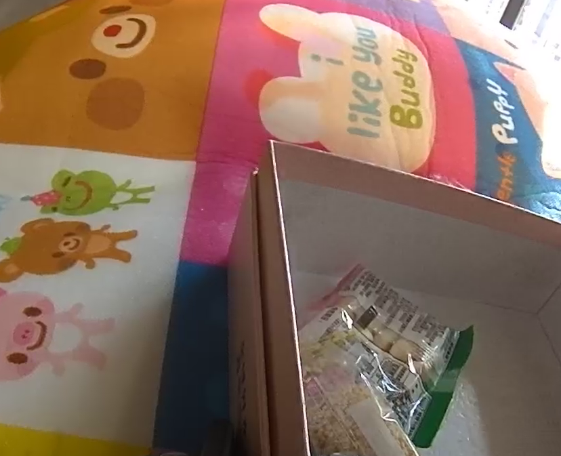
Of pixel column 165, row 200 and pixel column 136, row 245, the more distant from the viewpoint is pixel column 165, row 200.
Given pixel column 275, row 43 and pixel column 473, row 422, the farther one from the lens is pixel column 275, row 43.
Pixel column 261, row 267 sits 15.4 cm from the camera.
Pixel column 360, row 286 sits 22.8 cm from the camera.
